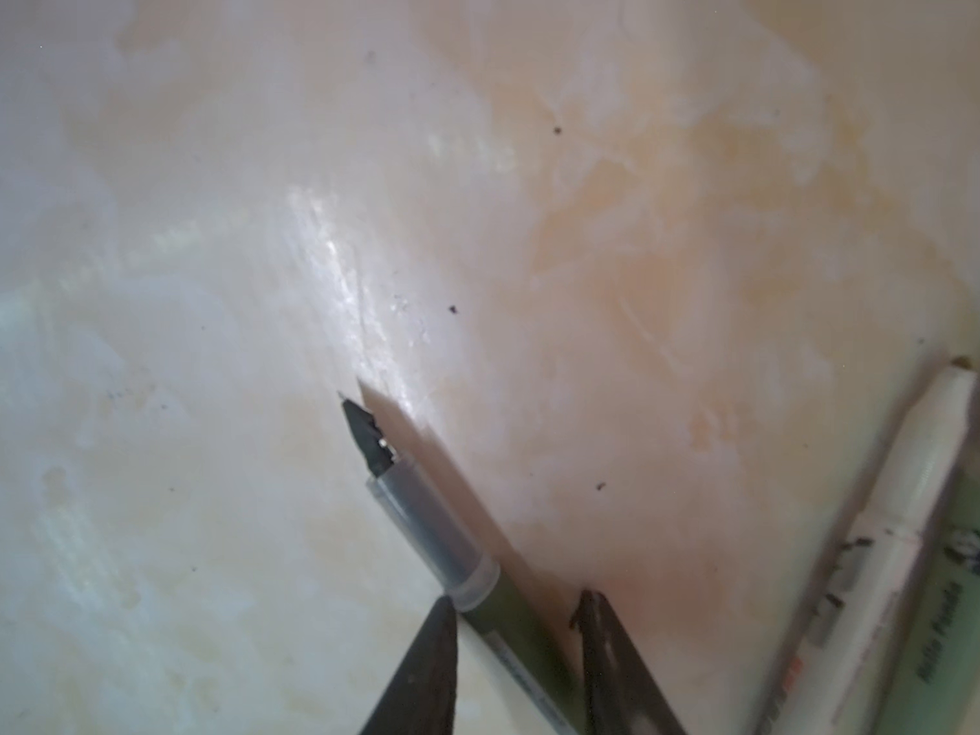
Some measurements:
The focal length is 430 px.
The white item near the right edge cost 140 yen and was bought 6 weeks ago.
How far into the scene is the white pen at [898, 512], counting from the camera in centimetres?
Its depth is about 7.8 centimetres.
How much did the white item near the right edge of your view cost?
It cost 140 yen.
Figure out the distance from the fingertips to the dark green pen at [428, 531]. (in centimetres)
Distance is 2.8 centimetres.
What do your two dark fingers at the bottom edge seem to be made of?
Dark plastic, it seems
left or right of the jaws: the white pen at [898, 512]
The answer is right.
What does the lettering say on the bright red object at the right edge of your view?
The object with lettering at the right edge is pale green, not red, and it reads "Hello Panda".
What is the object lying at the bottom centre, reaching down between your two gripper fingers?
It is an uncapped fountain pen with a green body and a grey grip.
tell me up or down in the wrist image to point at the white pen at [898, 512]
Move the hand up.
